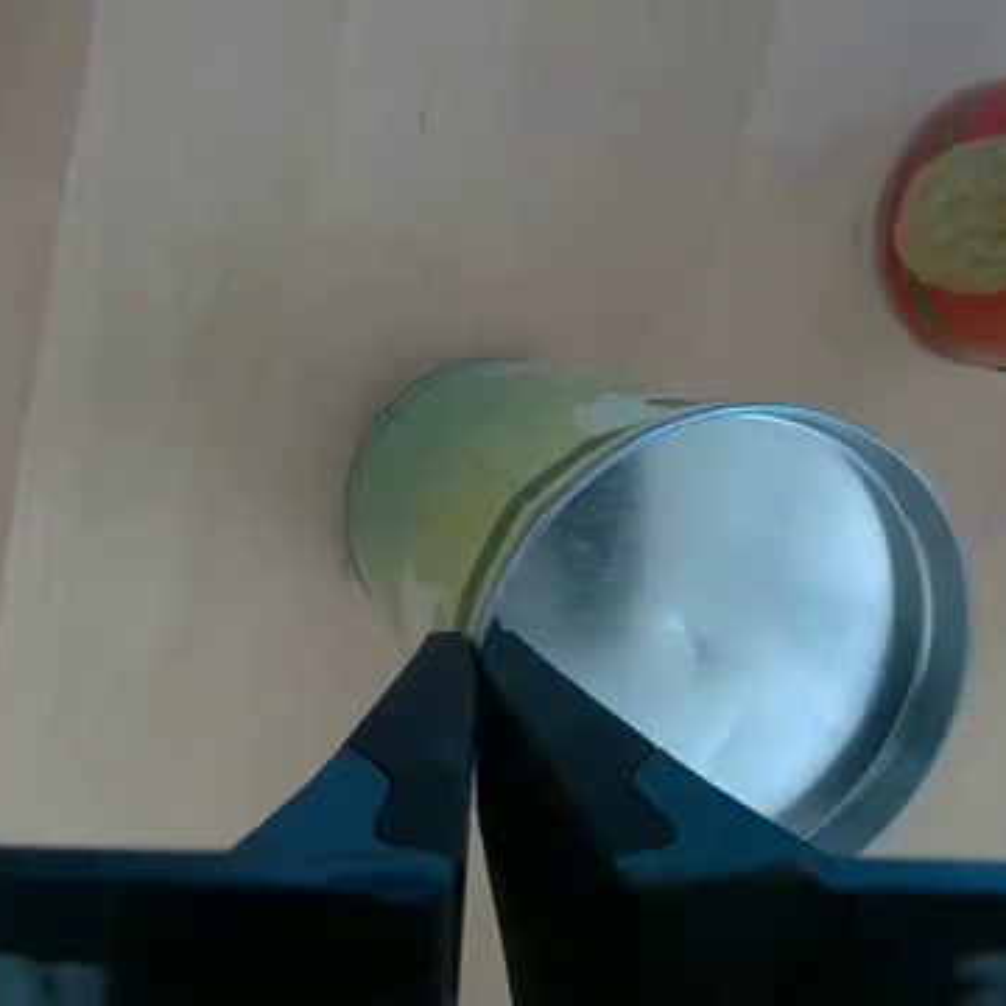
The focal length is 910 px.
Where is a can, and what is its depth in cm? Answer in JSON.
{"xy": [711, 549], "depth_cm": 13.2}
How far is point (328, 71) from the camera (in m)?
0.186
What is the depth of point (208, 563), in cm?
20.6
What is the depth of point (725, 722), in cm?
13.7
